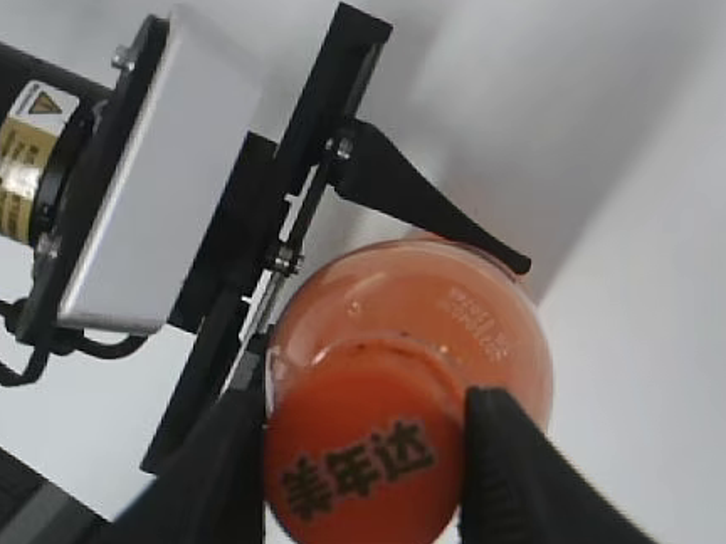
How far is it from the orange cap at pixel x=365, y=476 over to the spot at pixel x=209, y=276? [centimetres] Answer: 13.7
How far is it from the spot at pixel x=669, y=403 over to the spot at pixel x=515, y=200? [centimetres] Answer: 10.5
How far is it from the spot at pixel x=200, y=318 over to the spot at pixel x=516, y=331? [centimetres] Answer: 12.2
